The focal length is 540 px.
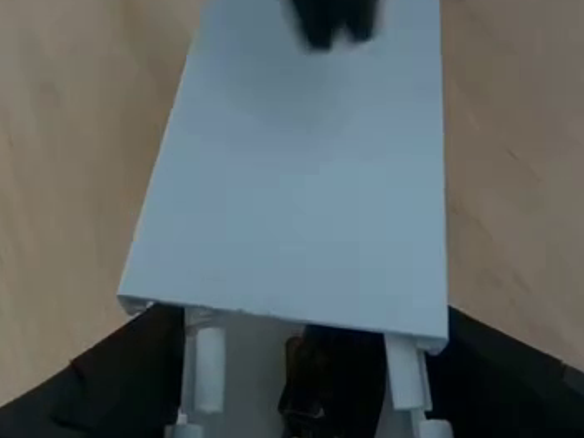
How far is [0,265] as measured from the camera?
14.0cm

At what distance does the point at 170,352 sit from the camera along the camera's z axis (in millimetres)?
88

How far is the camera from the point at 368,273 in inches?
3.10

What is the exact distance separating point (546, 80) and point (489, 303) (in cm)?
7.3

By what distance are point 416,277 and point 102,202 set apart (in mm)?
100

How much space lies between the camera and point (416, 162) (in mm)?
89

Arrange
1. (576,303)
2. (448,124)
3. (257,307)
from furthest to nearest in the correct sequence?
1. (448,124)
2. (576,303)
3. (257,307)

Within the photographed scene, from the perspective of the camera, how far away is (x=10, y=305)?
135mm

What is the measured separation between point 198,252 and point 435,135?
0.04m

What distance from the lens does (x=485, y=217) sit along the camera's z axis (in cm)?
14.5

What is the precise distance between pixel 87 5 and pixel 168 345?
143mm

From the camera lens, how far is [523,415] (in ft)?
0.23

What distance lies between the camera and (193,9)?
7.03 inches

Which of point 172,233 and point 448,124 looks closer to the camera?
point 172,233

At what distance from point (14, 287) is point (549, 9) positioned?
18.1 cm

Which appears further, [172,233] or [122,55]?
[122,55]

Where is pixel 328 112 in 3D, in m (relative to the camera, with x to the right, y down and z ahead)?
(0.006, -0.018, 0.092)

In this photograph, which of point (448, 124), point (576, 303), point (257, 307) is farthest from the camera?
point (448, 124)

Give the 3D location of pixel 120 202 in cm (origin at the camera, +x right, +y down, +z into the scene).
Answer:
(-4.8, -0.5, 14.8)

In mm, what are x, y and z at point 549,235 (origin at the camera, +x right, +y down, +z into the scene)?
(66, 4, 143)

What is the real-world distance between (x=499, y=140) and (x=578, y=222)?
30 mm

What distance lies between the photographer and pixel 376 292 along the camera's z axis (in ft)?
0.26

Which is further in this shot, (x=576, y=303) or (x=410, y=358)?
(x=576, y=303)
